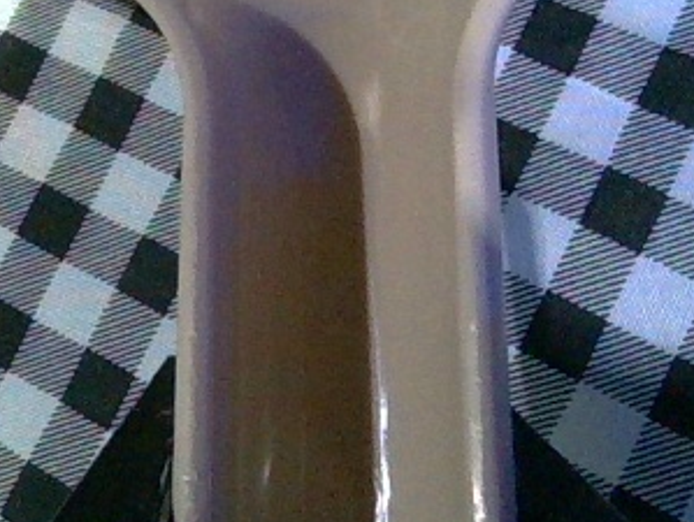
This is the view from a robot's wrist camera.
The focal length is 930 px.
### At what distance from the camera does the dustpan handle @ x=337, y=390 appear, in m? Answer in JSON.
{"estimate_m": 0.090}

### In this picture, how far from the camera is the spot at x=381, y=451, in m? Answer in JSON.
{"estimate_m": 0.087}

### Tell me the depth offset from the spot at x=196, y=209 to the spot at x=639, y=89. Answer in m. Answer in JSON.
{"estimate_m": 0.059}

